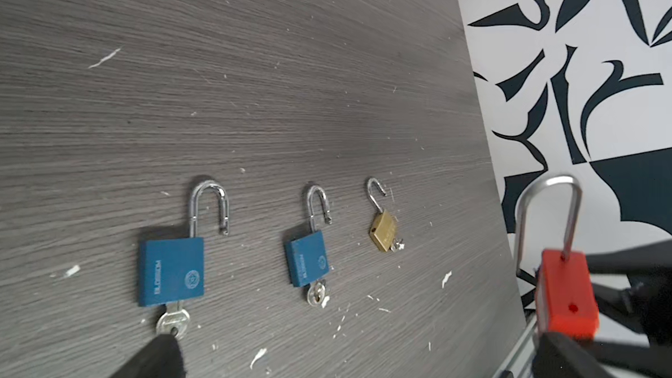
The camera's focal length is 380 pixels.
If the blue padlock at 171,272 tows the small brass padlock at 383,231 behind it, which way is the pair heading in the image, left or right? Left.
If something is placed just left of the blue padlock at 171,272 in the picture, is it on the side of the blue padlock at 171,272 that faces the small brass padlock at 383,231? No.
To drag a selection box from the center of the small brass padlock at 383,231 to the center of the key at 173,321 in top-origin pixel coordinates, would the y displacement be negative or positive? Positive.
The key at 173,321 lands on which side, right or left, if the image is flipped side-to-side? Right.
From the camera's view, if the gripper moved a little rightward, would the space between it and the key at 173,321 get smaller or larger? Larger.
